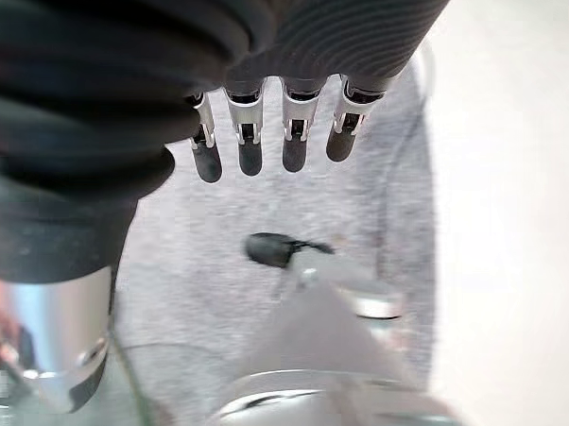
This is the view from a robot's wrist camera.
<question>Can you estimate how far point <43, 345> is from point <265, 188>?
1. 1126 millimeters
2. 303 millimeters
3. 584 millimeters
4. 2172 millimeters</question>
<answer>3. 584 millimeters</answer>
<question>What's the depth to point <265, 188>?
1. 1188 millimeters
2. 660 millimeters
3. 366 millimeters
4. 2139 millimeters</question>
<answer>2. 660 millimeters</answer>
<question>How far is point <163, 106> away from point <419, 204>?
1. 363 millimeters
2. 112 millimeters
3. 654 millimeters
4. 201 millimeters</question>
<answer>3. 654 millimeters</answer>
<question>Which one is less deep in the scene, point <43, 345> or point <198, 404>?
1. point <198, 404>
2. point <43, 345></question>
<answer>2. point <43, 345></answer>
